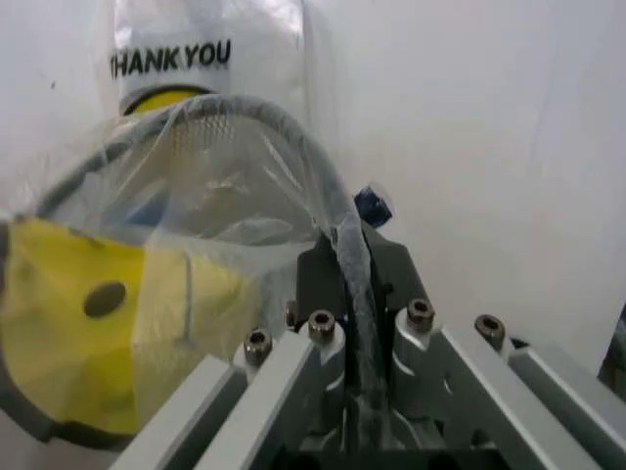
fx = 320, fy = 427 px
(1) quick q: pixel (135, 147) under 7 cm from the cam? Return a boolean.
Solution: false
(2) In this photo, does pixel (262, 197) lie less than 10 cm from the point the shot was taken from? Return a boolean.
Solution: false
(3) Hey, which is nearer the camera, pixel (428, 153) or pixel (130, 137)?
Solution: pixel (130, 137)
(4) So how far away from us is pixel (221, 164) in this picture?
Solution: 16.4 cm
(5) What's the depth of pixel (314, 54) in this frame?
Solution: 34.7 cm
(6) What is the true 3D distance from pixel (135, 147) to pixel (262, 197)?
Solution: 7.0 cm
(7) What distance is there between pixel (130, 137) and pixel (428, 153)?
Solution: 30.2 cm
